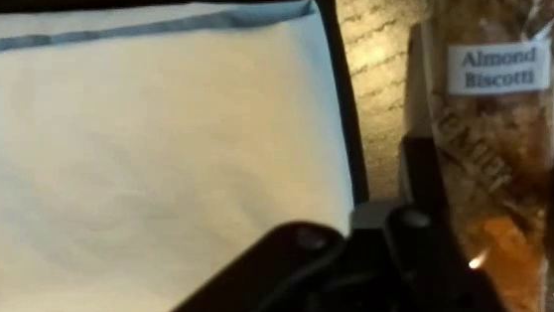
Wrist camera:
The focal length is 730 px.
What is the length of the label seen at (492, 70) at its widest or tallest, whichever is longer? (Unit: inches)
About 0.8 in.
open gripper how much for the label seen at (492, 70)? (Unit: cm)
I'd say 1.0 cm.
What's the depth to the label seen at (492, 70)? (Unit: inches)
Roughly 5.8 in.
